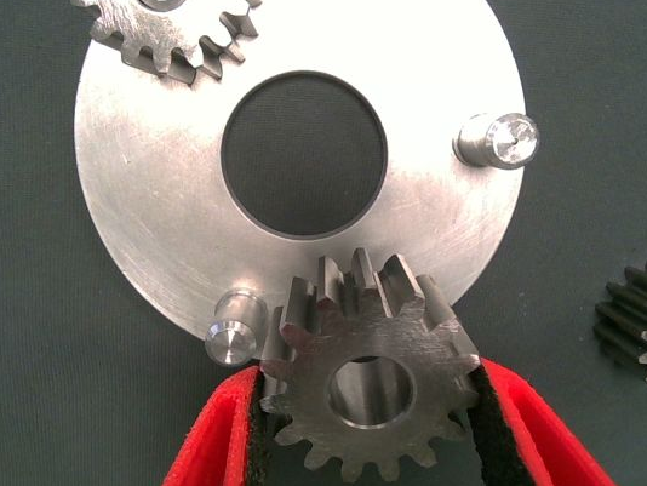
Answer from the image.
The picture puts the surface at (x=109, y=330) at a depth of 16.0 centimeters.
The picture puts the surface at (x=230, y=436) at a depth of 7.8 centimeters.
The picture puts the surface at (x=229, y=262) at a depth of 15.0 centimeters.
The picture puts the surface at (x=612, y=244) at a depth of 15.9 centimeters.
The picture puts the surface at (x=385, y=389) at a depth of 9.1 centimeters.
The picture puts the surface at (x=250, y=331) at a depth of 13.0 centimeters.
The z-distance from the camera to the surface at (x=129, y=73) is 13.4 centimeters.
